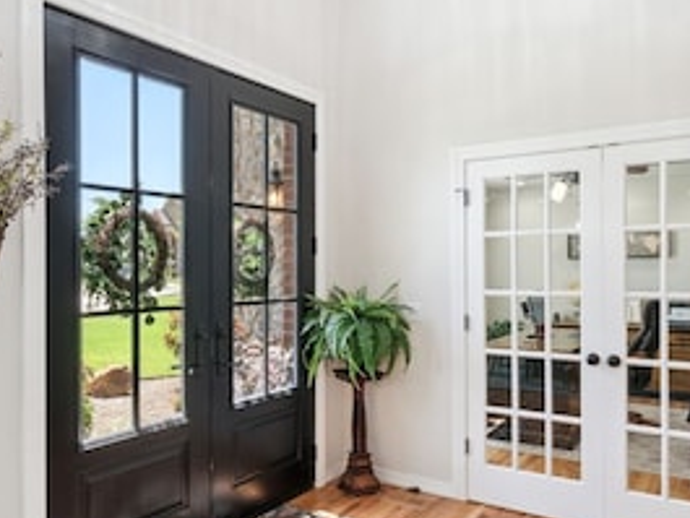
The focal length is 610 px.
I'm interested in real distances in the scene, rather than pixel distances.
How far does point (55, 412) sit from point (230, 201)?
1361 millimetres

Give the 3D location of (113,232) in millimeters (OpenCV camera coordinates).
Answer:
(-995, -103, 2678)

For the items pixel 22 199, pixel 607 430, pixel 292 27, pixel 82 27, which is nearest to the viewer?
pixel 22 199

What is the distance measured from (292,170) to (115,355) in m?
1.60

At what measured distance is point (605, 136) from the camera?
3.19 metres

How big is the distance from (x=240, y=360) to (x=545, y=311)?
1.72 meters

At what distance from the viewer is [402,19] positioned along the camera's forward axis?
3.94m

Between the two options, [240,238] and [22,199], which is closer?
[22,199]

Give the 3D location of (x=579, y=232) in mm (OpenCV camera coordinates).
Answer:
(1280, -130, 3277)

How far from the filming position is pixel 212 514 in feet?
10.3

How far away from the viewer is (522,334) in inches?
137

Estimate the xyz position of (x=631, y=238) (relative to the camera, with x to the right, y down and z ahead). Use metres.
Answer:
(1.49, -0.10, 3.12)

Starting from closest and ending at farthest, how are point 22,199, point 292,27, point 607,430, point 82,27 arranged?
point 22,199, point 82,27, point 607,430, point 292,27

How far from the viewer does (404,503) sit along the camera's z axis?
11.8 feet

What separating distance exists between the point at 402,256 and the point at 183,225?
1488 mm

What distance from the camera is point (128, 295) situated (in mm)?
2737

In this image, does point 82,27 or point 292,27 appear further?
point 292,27

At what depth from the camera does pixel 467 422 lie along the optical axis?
3657 millimetres

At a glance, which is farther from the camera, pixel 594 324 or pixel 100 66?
pixel 594 324

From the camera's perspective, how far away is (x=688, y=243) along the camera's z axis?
2.97m

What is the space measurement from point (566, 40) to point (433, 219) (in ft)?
4.09

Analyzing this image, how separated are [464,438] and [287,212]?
1.75 metres

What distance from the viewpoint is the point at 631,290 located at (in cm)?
312
